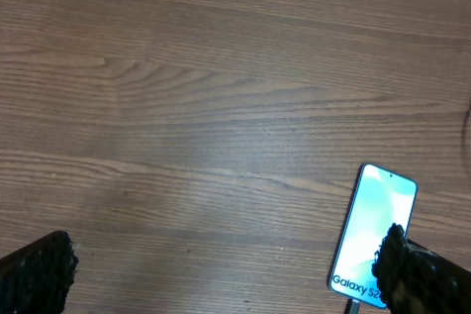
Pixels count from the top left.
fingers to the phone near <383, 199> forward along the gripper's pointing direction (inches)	9.9
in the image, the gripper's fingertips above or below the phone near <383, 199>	below
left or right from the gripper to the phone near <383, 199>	right
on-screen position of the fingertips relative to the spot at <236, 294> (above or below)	above
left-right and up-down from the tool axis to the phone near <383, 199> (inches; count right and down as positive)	(7.4, 6.8)
